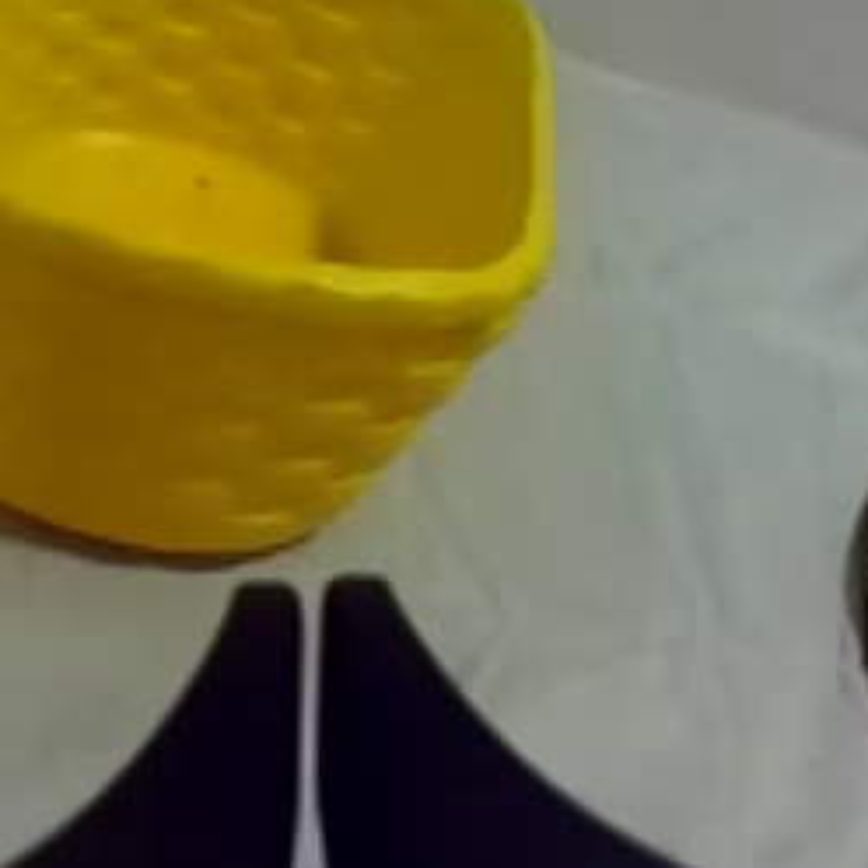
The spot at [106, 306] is nine centimetres above the tabletop.
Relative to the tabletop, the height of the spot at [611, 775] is zero centimetres.
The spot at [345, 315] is ten centimetres above the tabletop.
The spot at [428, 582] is zero centimetres above the tabletop.
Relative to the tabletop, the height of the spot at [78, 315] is nine centimetres.
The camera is twenty-eight centimetres above the tabletop.
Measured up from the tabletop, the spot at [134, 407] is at six centimetres.
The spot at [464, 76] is eight centimetres above the tabletop.
